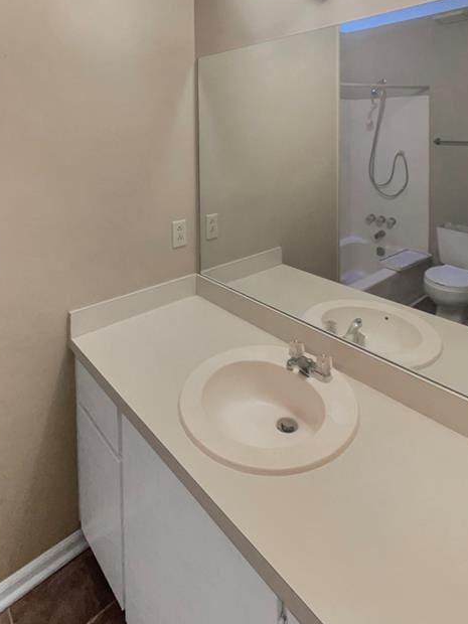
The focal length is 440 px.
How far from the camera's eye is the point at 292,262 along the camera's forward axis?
4.84 ft

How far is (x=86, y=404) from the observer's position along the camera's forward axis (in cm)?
139

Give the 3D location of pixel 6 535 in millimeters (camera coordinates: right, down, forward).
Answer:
(-739, 727, 1407)

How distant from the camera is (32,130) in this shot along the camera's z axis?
1.21m

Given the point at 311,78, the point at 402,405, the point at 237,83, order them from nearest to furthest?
the point at 402,405 → the point at 311,78 → the point at 237,83

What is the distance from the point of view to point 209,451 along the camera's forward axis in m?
0.90

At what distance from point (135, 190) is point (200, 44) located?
23.2 inches

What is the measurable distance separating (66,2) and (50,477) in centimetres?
147

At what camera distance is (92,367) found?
1.28m

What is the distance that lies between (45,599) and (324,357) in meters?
1.26

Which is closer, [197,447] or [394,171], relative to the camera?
[197,447]

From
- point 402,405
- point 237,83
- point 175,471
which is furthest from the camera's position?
point 237,83

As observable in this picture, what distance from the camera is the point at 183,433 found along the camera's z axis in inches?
38.4

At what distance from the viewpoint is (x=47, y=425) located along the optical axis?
144 centimetres

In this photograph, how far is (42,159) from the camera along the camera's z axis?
125 cm

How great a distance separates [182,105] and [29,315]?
0.91 metres

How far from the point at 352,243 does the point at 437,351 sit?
15.2 inches

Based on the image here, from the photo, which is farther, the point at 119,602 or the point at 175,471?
the point at 119,602

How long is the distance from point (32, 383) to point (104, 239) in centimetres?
52

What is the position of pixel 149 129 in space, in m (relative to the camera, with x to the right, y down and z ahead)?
(-0.29, -0.63, 1.49)

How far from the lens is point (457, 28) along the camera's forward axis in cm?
95

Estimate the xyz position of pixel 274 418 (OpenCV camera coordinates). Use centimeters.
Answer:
(11, 30, 122)

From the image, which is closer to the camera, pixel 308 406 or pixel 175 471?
pixel 175 471
